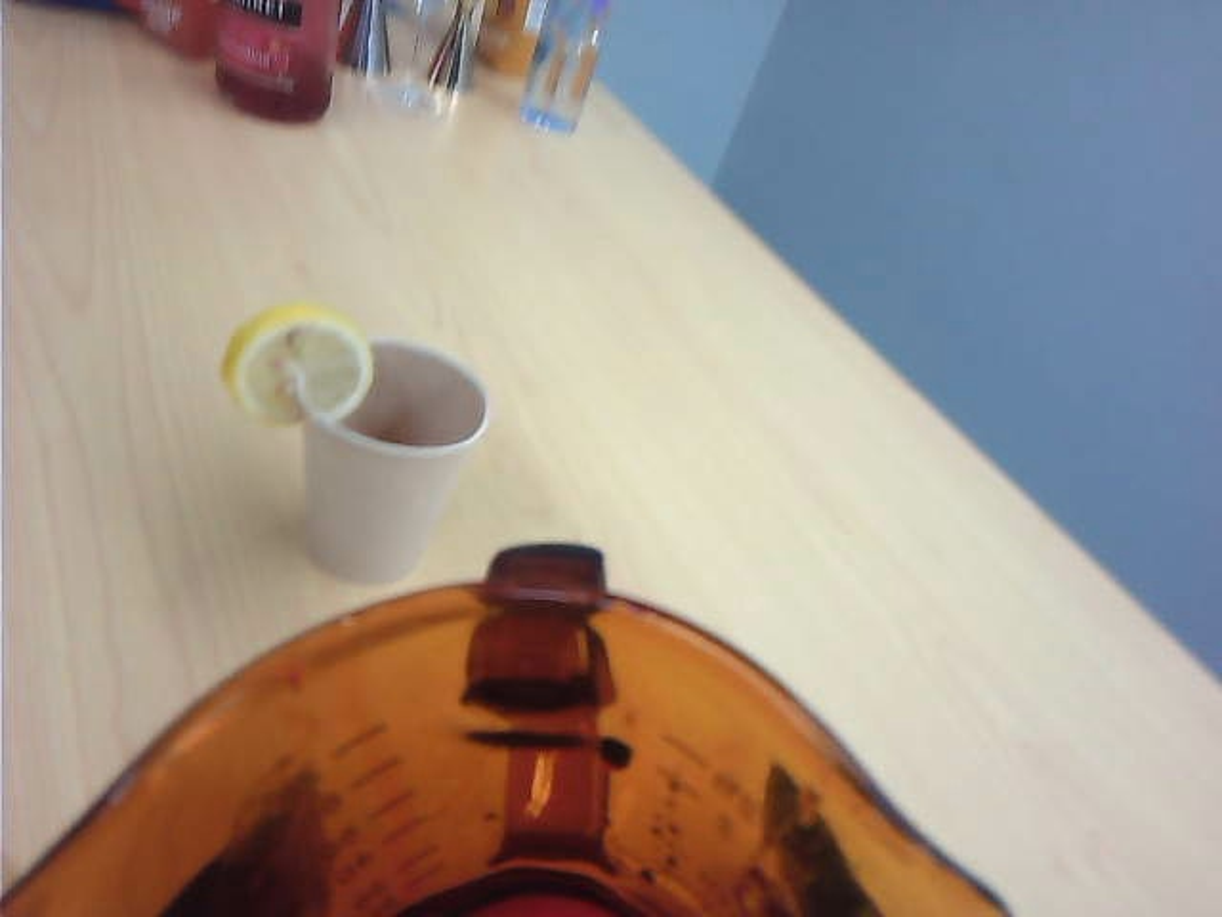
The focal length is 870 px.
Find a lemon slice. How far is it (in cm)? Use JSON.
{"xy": [298, 358], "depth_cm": 34.0}
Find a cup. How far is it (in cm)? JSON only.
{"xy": [384, 467], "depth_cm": 33.4}
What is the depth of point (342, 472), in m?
0.342
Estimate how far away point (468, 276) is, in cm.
62.6
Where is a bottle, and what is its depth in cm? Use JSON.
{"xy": [273, 42], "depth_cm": 66.4}
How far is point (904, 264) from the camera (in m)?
2.039
